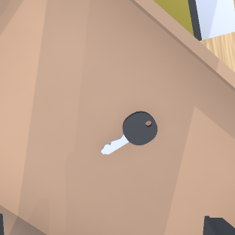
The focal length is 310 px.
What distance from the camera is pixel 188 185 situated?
207 mm

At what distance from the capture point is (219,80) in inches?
7.27

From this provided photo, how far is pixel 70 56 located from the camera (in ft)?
0.587

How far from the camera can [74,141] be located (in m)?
0.196

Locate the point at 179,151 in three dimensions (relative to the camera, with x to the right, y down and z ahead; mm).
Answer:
(40, 22, 199)

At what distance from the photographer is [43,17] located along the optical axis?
17.2 centimetres

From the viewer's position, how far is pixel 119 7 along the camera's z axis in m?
0.171

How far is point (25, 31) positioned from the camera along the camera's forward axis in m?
0.174

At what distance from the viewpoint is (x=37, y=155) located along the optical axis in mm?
198

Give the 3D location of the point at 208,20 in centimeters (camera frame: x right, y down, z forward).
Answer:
(5.2, -5.5, 17.7)

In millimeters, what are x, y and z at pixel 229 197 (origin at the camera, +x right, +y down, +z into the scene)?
(75, 53, 210)

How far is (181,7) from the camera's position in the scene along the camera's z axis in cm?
17.4
